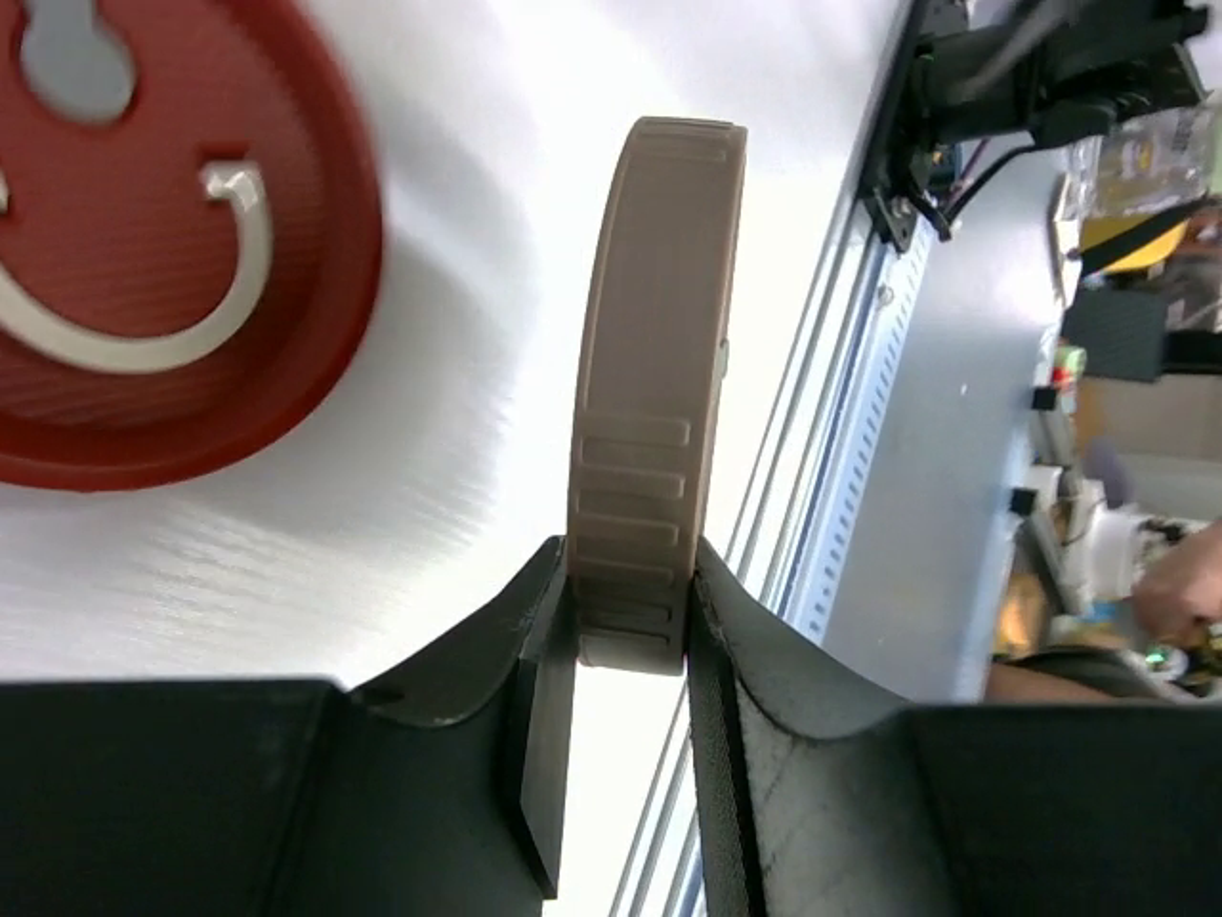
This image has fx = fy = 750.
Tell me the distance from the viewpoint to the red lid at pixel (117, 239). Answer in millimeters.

~138 mm

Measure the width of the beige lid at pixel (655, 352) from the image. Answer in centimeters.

~2.1 cm

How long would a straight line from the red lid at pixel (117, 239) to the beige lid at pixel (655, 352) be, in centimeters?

~10.6 cm

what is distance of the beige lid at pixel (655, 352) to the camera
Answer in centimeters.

~11.0 cm

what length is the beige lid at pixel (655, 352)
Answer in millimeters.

~92 mm

